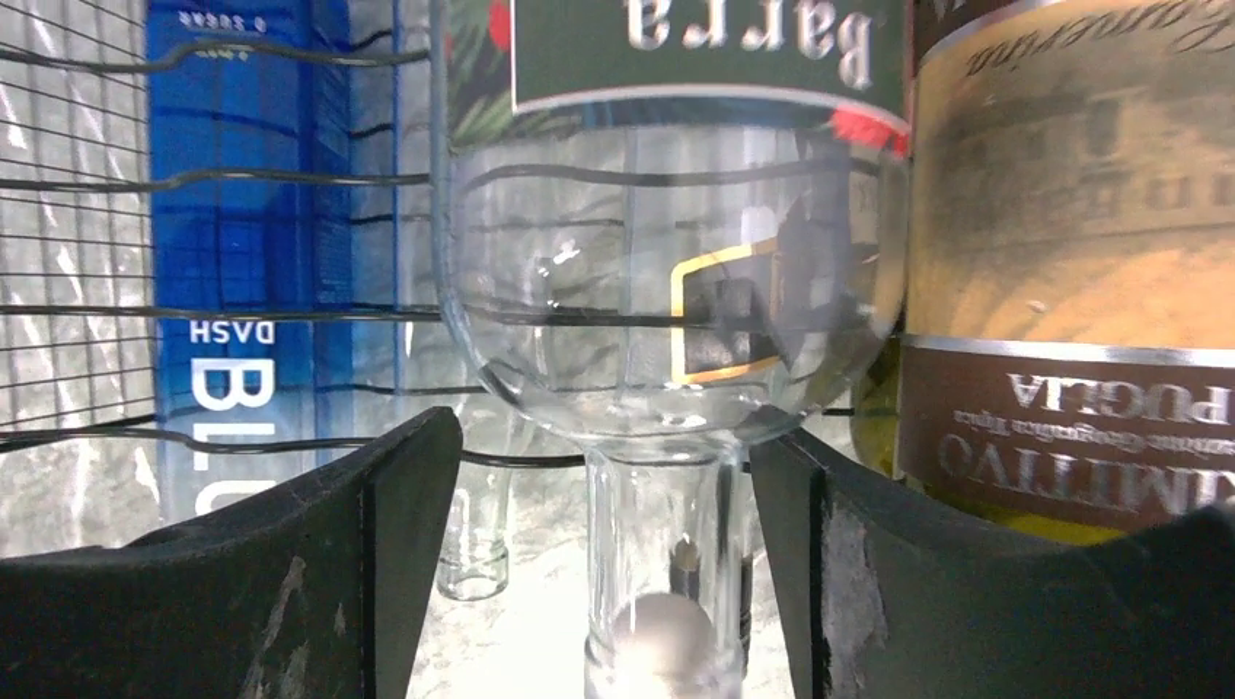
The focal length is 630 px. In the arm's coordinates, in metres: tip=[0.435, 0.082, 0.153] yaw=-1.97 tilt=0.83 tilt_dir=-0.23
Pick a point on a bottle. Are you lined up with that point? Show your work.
Bottle: at (1069, 338)
Where the gripper would land if lowered straight down: (675, 370)
Offset right in the picture ≈ 0.084 m
Offset up in the picture ≈ 0.022 m
Picture right, in the arm's axes = (cos(yaw), sin(yaw)) = (cos(-1.97), sin(-1.97)) = (-0.389, -0.921)
Picture up, in the arm's axes = (-sin(yaw), cos(yaw)) = (0.921, -0.389)
Move = offset right × picture right + offset up × picture up = 0.084 × (-0.389, -0.921) + 0.022 × (0.921, -0.389) = (-0.012, -0.086) m
Target = tip + move = (0.435, 0.082) + (-0.012, -0.086) = (0.423, -0.004) m
Length of the move = √((-0.012)² + (-0.086)²) = 0.087 m
Lined up (within 0.02 m)? 0.087 ≥ 0.02, so no
